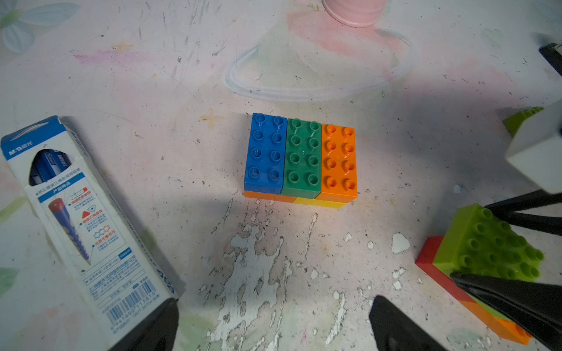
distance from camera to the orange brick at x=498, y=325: 175 millimetres
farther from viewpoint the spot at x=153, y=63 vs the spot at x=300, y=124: the spot at x=153, y=63
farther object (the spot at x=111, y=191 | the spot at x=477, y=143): the spot at x=477, y=143
